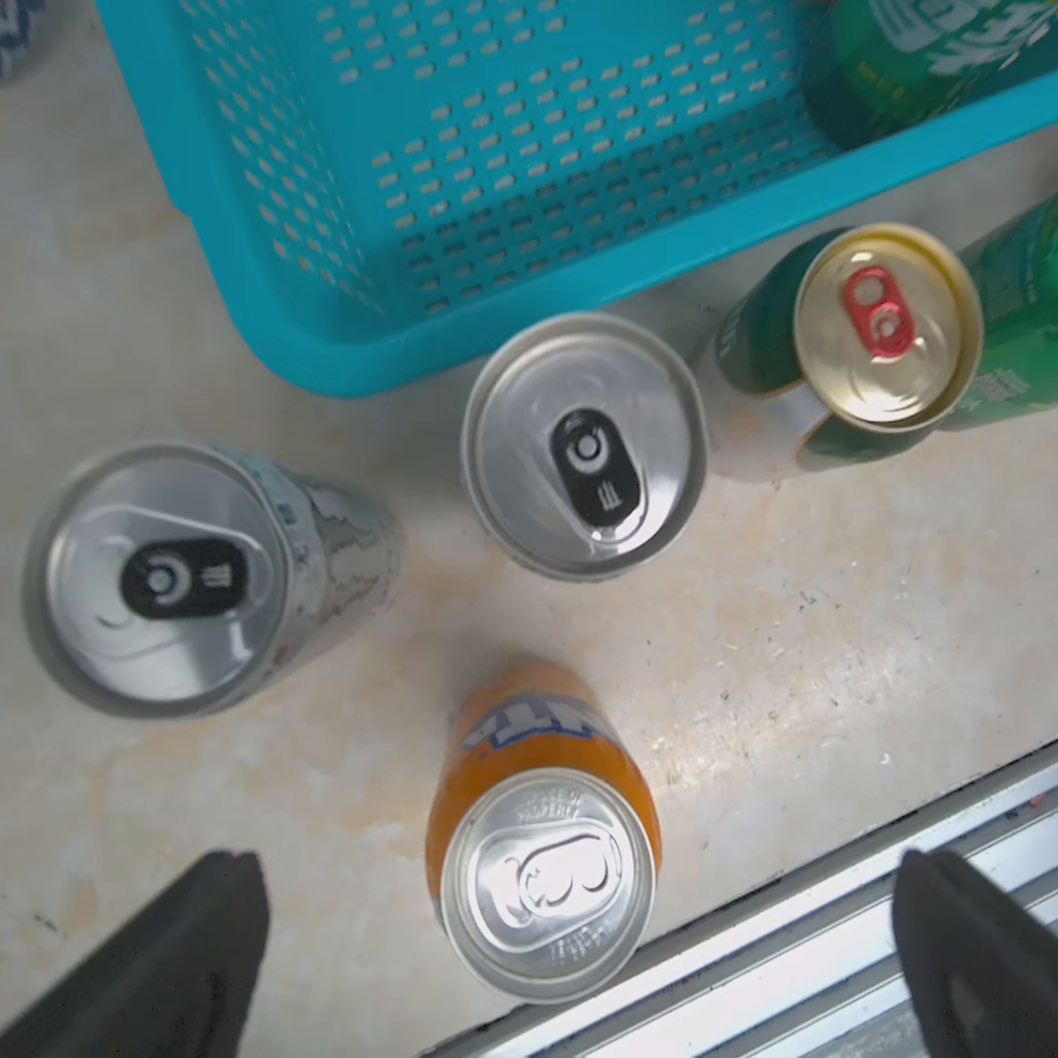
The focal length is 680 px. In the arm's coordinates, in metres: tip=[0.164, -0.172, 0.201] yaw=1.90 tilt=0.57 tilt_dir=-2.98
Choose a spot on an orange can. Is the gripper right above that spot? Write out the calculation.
Orange can: at (545, 847)
Going straight down, the gripper lands at: (523, 705)
Offset right in the picture ≈ 0.004 m
Offset up in the picture ≈ -0.028 m
Picture right, in the arm's axes = (cos(yaw), sin(yaw)) = (cos(1.90), sin(1.90)) = (-0.323, 0.946)
Picture up, in the arm's axes = (-sin(yaw), cos(yaw)) = (-0.946, -0.323)
Move = offset right × picture right + offset up × picture up = 0.004 × (-0.323, 0.946) + (-0.028) × (-0.946, -0.323) = (0.025, 0.013) m
Target = tip + move = (0.164, -0.172) + (0.025, 0.013) = (0.189, -0.159) m
Distance to move = √(0.025² + 0.013²) = 0.028 m
Lined up (within 0.02 m)? 0.028 ≥ 0.02, so no
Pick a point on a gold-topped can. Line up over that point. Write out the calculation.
Gold-topped can: at (837, 362)
Going straight down, the gripper lands at: (523, 705)
Offset right in the picture ≈ 0.084 m
Offset up in the picture ≈ 0.089 m
Picture right, in the arm's axes = (cos(yaw), sin(yaw)) = (cos(1.90), sin(1.90)) = (-0.323, 0.946)
Picture up, in the arm's axes = (-sin(yaw), cos(yaw)) = (-0.946, -0.323)
Move = offset right × picture right + offset up × picture up = 0.084 × (-0.323, 0.946) + 0.089 × (-0.946, -0.323) = (-0.111, 0.051) m
Target = tip + move = (0.164, -0.172) + (-0.111, 0.051) = (0.053, -0.121) m
Distance to move = √((-0.111)² + 0.051²) = 0.122 m
Lined up before moving (within 0.02 m)? 0.122 ≥ 0.02, so no
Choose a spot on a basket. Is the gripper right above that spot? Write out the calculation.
Basket: at (457, 47)
Going straight down, the gripper lands at: (523, 705)
Offset right in the picture ≈ -0.025 m
Offset up in the picture ≈ 0.241 m
Picture right, in the arm's axes = (cos(yaw), sin(yaw)) = (cos(1.90), sin(1.90)) = (-0.323, 0.946)
Picture up, in the arm's axes = (-sin(yaw), cos(yaw)) = (-0.946, -0.323)
Move = offset right × picture right + offset up × picture up = -0.025 × (-0.323, 0.946) + 0.241 × (-0.946, -0.323) = (-0.220, -0.101) m
Target = tip + move = (0.164, -0.172) + (-0.220, -0.101) = (-0.056, -0.273) m
Distance to move = √((-0.220)² + (-0.101)²) = 0.242 m
Lined up (within 0.02 m)? 0.242 ≥ 0.02, so no
